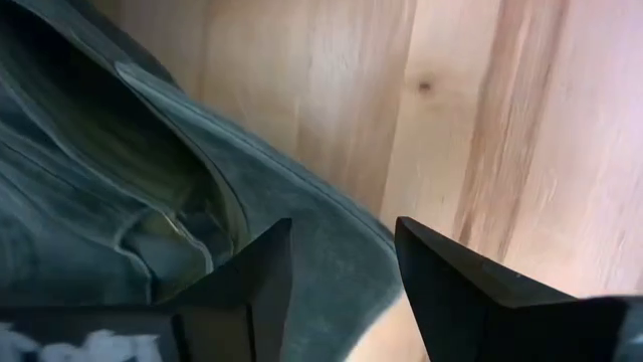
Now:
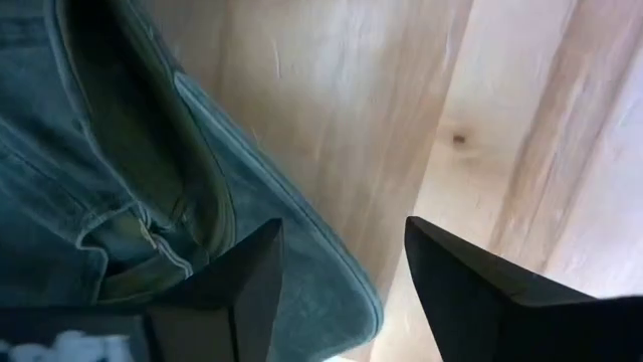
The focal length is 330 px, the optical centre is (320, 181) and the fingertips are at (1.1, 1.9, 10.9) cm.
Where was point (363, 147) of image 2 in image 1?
[337, 105]
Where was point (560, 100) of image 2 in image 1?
[510, 45]
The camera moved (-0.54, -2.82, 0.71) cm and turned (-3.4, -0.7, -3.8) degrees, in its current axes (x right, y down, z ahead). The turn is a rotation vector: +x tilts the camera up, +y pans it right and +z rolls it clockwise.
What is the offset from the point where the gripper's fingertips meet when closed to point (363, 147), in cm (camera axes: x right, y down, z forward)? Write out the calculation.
Match in image 1: (337, 105)
Lens distortion: small
Corrected for the turn = (337, 105) rotated by (3.4, 0.7, 3.8) degrees = (347, 85)
Shift in y = 85 − 147 = -62 px
Pixels from centre = 85 − 181 = -96 px
Depth = (focal length × move down − pixels from centre × move ahead) / shift = (330 × (-2.82) − (-96) × 0.71) / (-62) = (-930.6 − (-68.16)) / (-62) = -862.44 / (-62) = 13.9 cm
Right of the camera = (x − centre x) × depth / focal length = (363 − 320) × 13.9 / 330 = 1.8 cm
Down from the camera = (y − centre y) × depth / focal length = (147 − 181) × 13.9 / 330 = -1.4 cm
Offset = (right, down, depth) − fingertips = (1.8, -1.4, 13.9) − (1.1, 1.9, 10.9) = (0.7, -3.3, 3.0) cm
Is that point where the fingertips would close? no
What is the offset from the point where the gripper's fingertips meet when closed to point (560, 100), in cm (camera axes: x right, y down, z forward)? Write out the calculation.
Match in image 1: (510, 45)
Lens distortion: small
Corrected for the turn = (510, 45) rotated by (3.4, 0.7, 3.8) degrees = (530, 34)
Shift in y = 34 − 100 = -66 px
Pixels from centre = 34 − 181 = -147 px
Depth = (focal length × move down − pixels from centre × move ahead) / shift = (330 × (-2.82) − (-147) × 0.71) / (-66) = (-930.6 − (-104.37)) / (-66) = -826.23 / (-66) = 12.5 cm
Right of the camera = (x − centre x) × depth / focal length = (560 − 320) × 12.5 / 330 = 9.1 cm
Down from the camera = (y − centre y) × depth / focal length = (100 − 181) × 12.5 / 330 = -3.1 cm
Offset = (right, down, depth) − fingertips = (9.1, -3.1, 12.5) − (1.1, 1.9, 10.9) = (8.0, -5.0, 1.6) cm
Is that point where the fingertips would close? no
